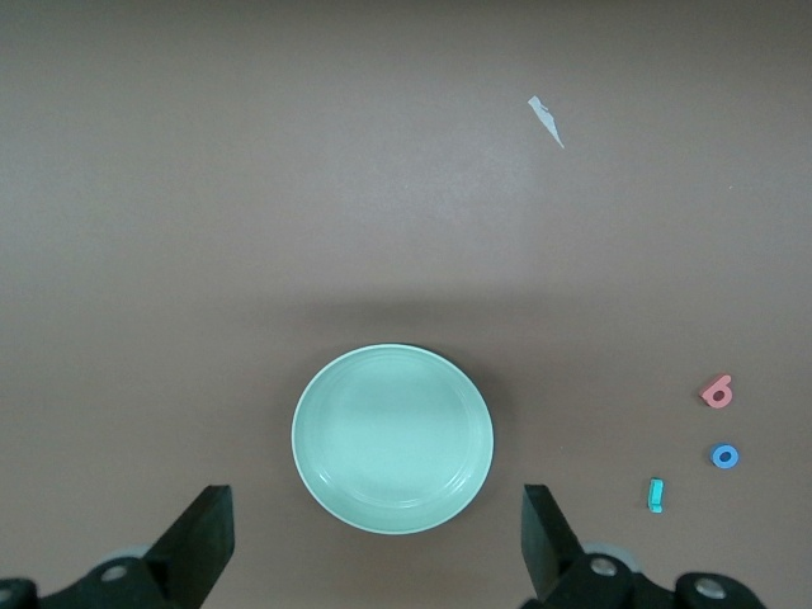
forward distance from the jaw tips along the approach axis to the mint-green plate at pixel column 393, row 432 (mm):
329
